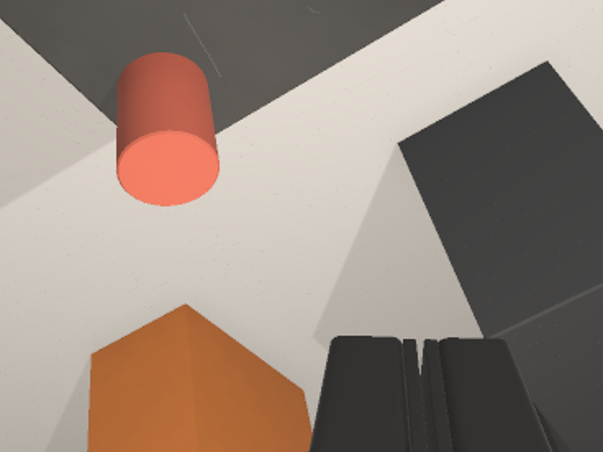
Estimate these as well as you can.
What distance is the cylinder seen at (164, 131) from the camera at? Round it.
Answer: 38 centimeters
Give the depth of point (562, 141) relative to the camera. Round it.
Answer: 123 centimeters
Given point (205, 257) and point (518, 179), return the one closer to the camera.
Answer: point (518, 179)
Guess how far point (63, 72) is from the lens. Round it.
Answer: 43 centimeters
